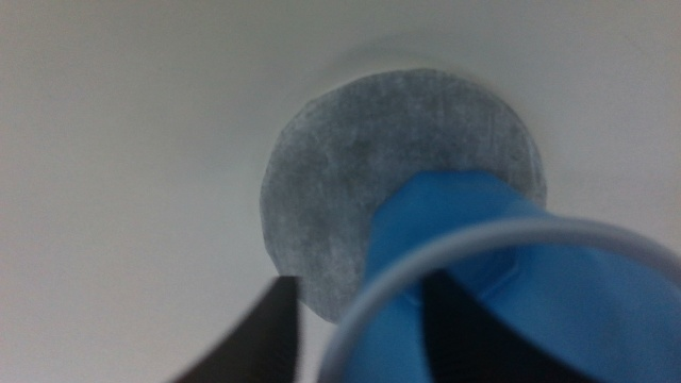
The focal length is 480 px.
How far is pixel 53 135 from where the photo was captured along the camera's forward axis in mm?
145

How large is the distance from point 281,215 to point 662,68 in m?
0.12

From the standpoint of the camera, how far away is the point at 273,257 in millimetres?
155

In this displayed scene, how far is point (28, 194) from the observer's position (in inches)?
5.99

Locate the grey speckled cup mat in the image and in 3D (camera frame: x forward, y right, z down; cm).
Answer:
(351, 160), at (14.2, 0.2, -1.0)

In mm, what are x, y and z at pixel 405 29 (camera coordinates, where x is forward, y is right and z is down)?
(130, 16, -44)

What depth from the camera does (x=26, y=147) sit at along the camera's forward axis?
0.15m

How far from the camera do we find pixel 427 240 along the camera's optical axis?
149 millimetres

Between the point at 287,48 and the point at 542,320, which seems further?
the point at 542,320

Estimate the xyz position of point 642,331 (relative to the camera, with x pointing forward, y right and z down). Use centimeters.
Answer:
(16.1, 9.9, 4.6)

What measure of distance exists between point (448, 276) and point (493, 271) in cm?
4.9

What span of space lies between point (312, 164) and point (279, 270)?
0.04m

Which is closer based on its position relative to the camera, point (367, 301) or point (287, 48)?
point (287, 48)

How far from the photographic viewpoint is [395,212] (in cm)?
14.7

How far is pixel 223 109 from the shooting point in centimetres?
14.0

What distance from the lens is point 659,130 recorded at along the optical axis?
0.453 ft

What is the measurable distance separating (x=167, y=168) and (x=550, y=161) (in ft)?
0.38
